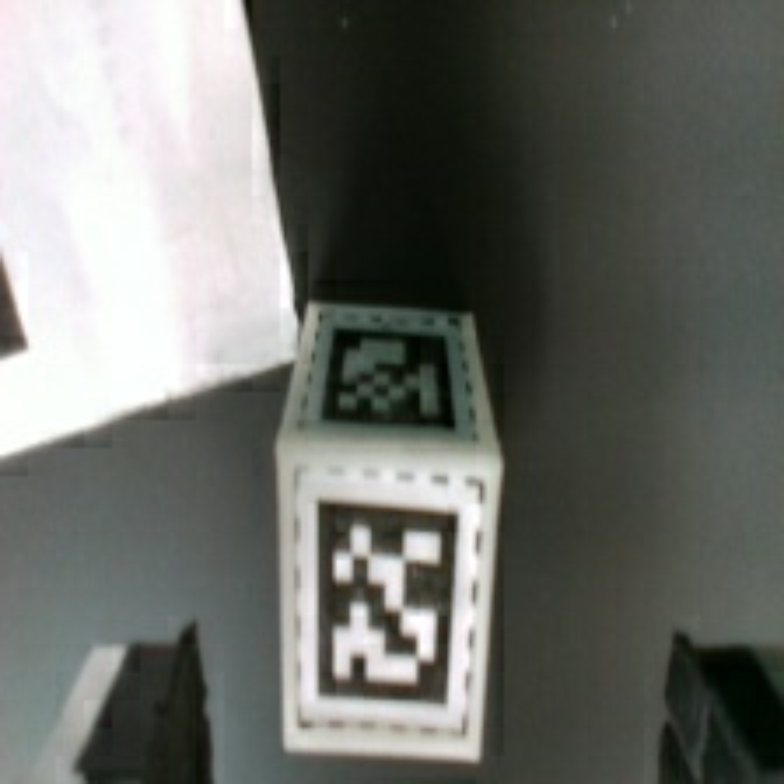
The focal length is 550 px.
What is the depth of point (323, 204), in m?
0.100
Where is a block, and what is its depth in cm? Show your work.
Position in the image: (390, 463)
Endpoints: (280, 526), (493, 538)
Size in the image = sqrt((493 - 280)^2 + (538 - 526)^2) = 213 px
True size: about 3.1 cm
Depth = focal length * true size / size in the image = 550 * 3.1 / 213 = 8.0 cm
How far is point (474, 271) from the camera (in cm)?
10.3
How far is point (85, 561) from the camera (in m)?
0.117
